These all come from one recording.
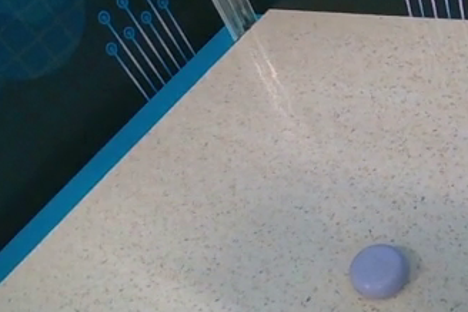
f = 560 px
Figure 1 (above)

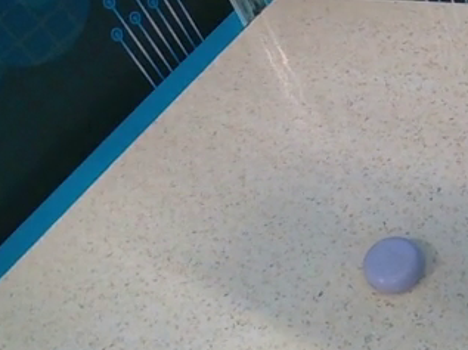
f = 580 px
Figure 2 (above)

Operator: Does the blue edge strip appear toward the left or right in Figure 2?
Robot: left
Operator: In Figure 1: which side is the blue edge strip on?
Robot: left
